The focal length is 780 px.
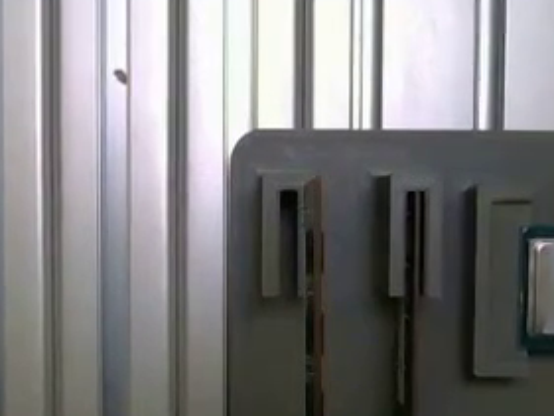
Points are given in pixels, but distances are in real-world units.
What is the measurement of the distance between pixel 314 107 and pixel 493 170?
58mm

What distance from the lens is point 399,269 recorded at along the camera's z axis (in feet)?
0.741

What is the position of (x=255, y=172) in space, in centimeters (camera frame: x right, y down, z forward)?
(-0.7, -1.0, 23.5)

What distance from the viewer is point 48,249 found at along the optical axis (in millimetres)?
240

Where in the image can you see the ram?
[316, 353]

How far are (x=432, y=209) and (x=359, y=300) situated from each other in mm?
35

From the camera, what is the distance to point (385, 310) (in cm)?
23.6

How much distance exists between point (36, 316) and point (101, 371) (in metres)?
0.027

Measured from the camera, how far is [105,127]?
9.51 inches

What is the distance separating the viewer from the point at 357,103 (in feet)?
0.805

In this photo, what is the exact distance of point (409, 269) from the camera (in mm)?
230

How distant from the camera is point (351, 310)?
0.774 ft

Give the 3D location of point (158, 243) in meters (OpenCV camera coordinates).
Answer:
(-0.037, 0.011, 0.241)

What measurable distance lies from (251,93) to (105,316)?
8.3cm

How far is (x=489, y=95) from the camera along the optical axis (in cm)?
24.8
